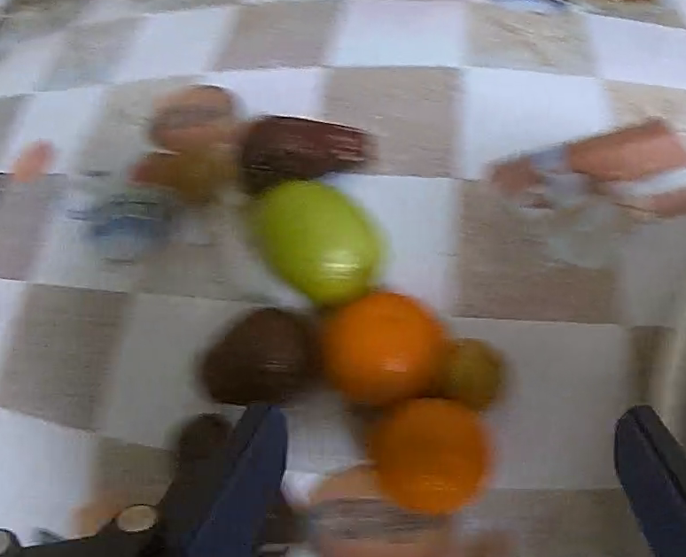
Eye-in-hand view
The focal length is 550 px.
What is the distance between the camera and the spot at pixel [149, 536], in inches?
2.9 inches

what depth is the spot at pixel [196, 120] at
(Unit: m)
0.254 meters

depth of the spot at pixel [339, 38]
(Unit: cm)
26.2 centimeters

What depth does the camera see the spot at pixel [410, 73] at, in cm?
24.3 centimeters

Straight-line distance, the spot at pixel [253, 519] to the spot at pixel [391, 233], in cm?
14.1 centimeters

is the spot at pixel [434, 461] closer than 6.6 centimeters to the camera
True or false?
false

